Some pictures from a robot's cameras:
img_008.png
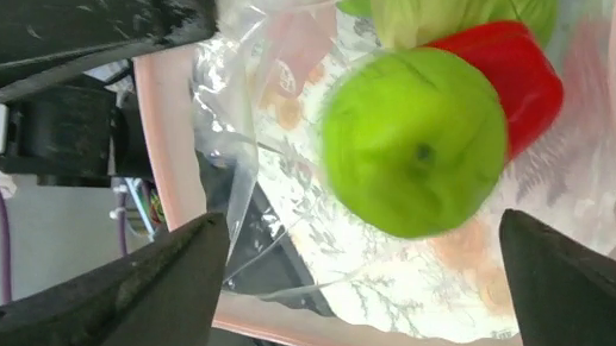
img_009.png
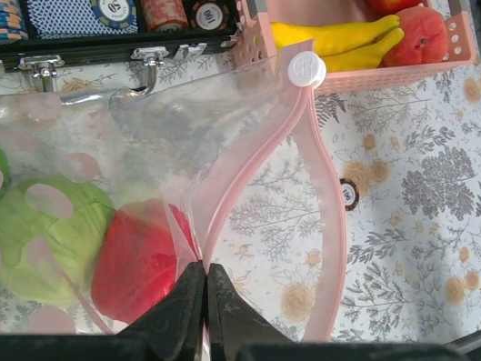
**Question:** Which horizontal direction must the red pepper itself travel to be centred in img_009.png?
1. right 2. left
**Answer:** 1.

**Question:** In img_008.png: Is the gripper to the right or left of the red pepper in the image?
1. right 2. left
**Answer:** 2.

